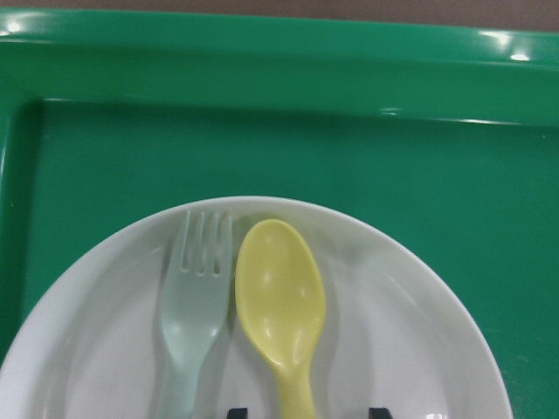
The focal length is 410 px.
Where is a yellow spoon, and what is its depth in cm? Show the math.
Location: (280, 298)
Endpoints: (239, 319), (323, 319)
Size in the image = 323 - 239 = 84 px
Actual size: about 3.2 cm
Distance = focal length * actual size / size in the image = 410 * 3.2 / 84 = 15.6 cm
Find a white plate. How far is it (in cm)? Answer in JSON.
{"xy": [403, 348], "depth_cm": 16.0}
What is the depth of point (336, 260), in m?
0.162
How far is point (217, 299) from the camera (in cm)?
15.6
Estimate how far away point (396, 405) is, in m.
0.158
